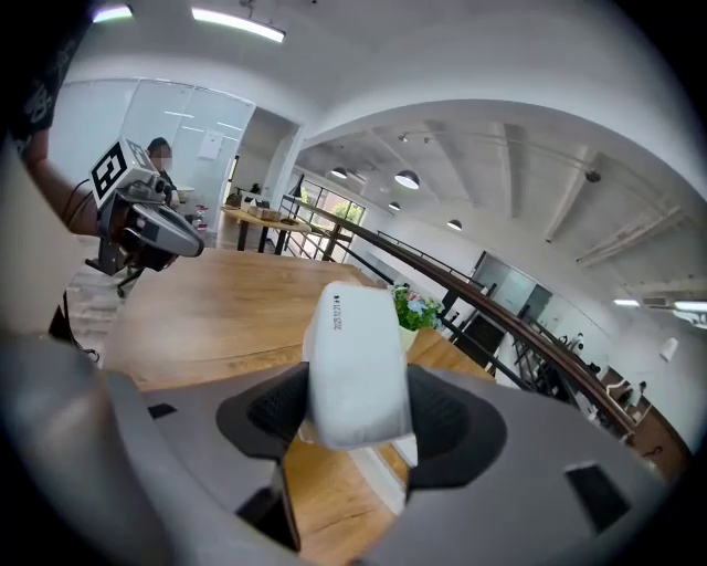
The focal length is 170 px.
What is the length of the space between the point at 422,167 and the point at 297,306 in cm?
608.1

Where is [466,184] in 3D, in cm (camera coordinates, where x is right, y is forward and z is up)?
(353.0, 429.9, 309.6)

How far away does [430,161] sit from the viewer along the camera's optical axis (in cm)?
407.9

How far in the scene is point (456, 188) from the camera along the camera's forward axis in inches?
189.09

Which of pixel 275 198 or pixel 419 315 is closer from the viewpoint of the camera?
pixel 419 315

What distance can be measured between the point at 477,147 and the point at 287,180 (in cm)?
412.4

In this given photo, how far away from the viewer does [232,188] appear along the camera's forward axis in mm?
4426

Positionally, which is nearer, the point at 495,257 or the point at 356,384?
the point at 356,384

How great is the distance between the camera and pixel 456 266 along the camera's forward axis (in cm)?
606.8

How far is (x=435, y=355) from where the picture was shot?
534 mm

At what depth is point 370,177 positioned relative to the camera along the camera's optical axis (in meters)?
5.868

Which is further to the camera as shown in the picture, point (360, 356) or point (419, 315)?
point (419, 315)

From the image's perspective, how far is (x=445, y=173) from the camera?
4246 millimetres

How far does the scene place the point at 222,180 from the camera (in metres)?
2.114

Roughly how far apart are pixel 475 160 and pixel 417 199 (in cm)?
413.2

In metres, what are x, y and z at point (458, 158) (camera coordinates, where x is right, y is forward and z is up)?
(2.664, 3.328, 3.167)

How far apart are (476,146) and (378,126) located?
282.3cm
